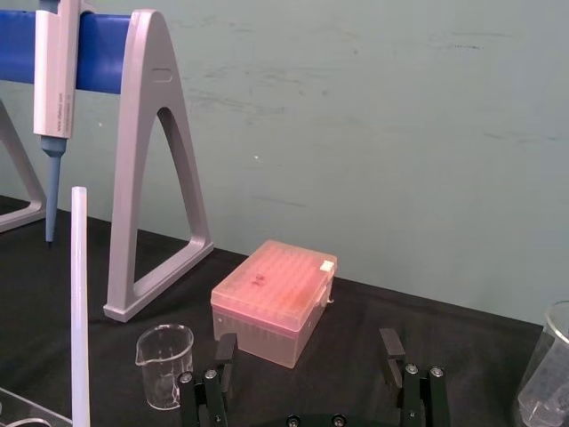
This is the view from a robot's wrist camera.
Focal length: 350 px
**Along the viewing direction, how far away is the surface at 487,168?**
about 581mm

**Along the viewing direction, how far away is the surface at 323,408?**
about 260mm

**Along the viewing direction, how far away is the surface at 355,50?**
about 579mm

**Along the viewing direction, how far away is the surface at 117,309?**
about 327mm

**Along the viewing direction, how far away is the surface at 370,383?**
about 284mm

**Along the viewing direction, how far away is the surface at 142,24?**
about 286mm

